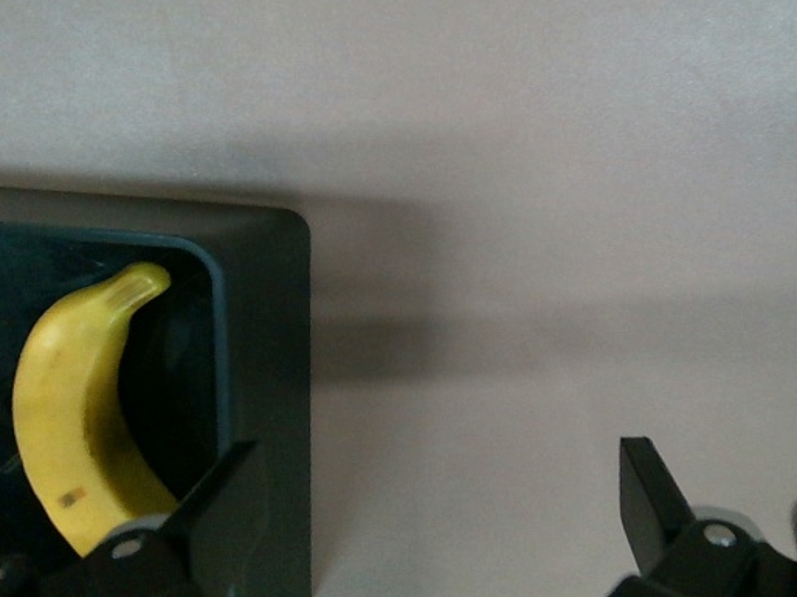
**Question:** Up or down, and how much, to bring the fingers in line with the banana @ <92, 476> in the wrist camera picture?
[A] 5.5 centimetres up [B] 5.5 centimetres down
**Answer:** [B] 5.5 centimetres down

